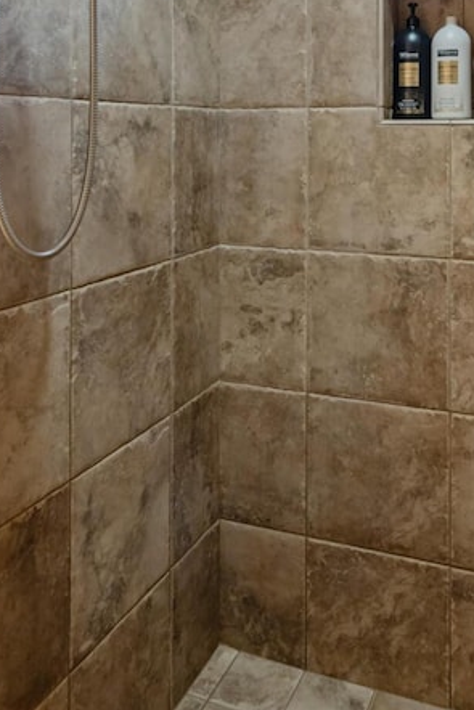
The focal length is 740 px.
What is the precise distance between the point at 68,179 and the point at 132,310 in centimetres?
31

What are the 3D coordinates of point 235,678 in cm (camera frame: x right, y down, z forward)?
(1, 74, 186)

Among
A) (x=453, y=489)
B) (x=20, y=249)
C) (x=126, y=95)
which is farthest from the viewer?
(x=453, y=489)

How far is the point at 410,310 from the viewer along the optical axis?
5.30 feet

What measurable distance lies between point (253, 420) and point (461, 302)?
58 cm

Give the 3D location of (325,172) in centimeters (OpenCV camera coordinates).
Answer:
(20, -42, 164)

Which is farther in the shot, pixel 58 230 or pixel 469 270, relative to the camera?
pixel 469 270

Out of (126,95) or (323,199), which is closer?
(126,95)

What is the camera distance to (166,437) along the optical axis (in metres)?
1.63

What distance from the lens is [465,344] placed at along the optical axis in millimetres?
1577

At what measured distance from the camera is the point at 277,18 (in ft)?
5.28

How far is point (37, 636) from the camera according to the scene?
1.32m

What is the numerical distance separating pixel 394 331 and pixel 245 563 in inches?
27.4

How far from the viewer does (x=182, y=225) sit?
1607 mm

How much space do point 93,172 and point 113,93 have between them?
0.19 m

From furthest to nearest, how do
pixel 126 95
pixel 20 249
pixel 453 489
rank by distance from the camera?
pixel 453 489 > pixel 126 95 > pixel 20 249

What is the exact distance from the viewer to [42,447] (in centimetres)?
128

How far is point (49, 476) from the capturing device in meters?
1.30

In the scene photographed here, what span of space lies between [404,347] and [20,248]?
90 cm

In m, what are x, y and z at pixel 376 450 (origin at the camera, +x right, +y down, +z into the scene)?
(0.32, 0.21, 1.71)

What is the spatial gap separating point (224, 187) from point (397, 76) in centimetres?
49

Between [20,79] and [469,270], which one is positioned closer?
[20,79]

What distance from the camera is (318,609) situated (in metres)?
1.84
